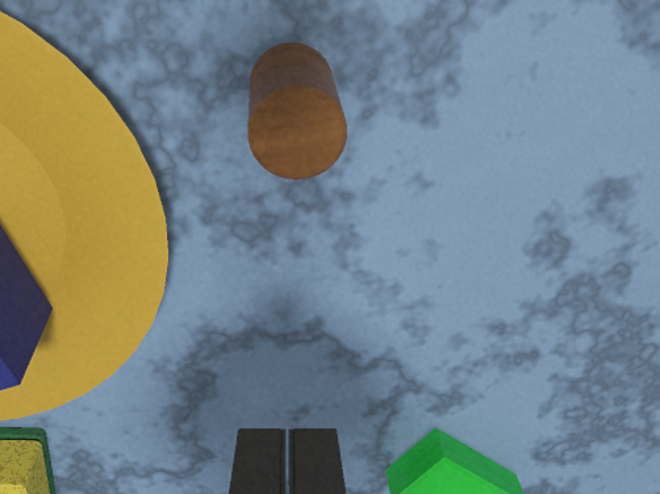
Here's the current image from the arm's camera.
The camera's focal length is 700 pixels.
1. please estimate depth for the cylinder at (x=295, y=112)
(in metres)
The cylinder at (x=295, y=112) sits about 0.173 m away.
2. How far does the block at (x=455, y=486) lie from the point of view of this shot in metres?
The block at (x=455, y=486) sits about 0.286 m away.
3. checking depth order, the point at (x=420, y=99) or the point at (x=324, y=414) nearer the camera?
Closer: the point at (x=420, y=99)
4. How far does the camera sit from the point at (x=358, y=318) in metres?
Close to 0.261 m.
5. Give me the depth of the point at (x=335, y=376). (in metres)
About 0.275 m from the camera.
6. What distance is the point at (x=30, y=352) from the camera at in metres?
0.216 m or so.
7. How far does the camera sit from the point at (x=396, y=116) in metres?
I'd estimate 0.222 m.
